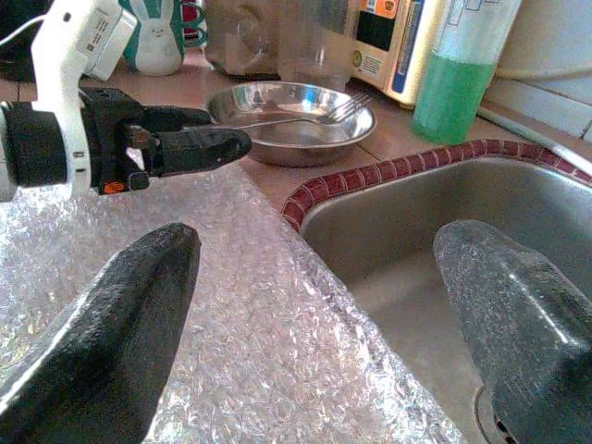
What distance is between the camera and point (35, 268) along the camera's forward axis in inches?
7.79

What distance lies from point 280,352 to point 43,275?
13.3 centimetres

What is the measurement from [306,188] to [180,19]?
311 mm

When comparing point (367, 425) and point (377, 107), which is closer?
point (367, 425)

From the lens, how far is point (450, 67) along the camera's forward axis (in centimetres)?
34.3

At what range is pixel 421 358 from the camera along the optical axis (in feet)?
1.153

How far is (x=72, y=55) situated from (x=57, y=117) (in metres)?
0.034

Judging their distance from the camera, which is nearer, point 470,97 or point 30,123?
point 30,123

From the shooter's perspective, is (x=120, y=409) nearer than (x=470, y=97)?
Yes

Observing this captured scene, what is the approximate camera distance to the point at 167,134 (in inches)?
9.12

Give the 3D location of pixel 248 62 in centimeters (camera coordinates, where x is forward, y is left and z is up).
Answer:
(46.5, 5.7, 19.7)

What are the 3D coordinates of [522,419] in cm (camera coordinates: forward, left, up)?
(6.7, -4.1, -3.6)

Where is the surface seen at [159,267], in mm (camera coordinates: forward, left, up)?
(76, 27, -10)

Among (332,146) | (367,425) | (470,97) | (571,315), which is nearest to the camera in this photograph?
(571,315)

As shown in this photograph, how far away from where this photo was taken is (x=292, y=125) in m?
0.388

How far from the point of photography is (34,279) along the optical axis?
0.191 meters

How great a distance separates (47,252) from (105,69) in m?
0.108

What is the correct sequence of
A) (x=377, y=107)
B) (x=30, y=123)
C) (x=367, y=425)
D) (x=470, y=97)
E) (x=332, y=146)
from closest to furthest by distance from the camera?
(x=367, y=425) < (x=30, y=123) < (x=332, y=146) < (x=470, y=97) < (x=377, y=107)

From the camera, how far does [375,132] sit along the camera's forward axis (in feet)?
1.287

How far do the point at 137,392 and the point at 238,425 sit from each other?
8.6 cm

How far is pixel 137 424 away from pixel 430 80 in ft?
1.250

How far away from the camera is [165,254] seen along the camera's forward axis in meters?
0.080

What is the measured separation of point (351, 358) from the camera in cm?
15.8
